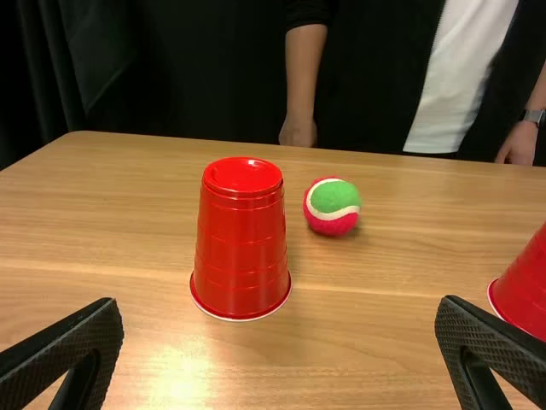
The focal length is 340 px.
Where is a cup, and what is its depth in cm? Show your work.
Location: (240, 282)
Opposite edges: (240, 157), (240, 320)
Apparent span = 320 - 157 = 163 px
True span ~ 13.5 cm
Distance = focal length * true span / apparent span = 340 * 13.5 / 163 = 28.2 cm
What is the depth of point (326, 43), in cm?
59.2
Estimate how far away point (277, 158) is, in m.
0.568
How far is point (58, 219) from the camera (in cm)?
38.0
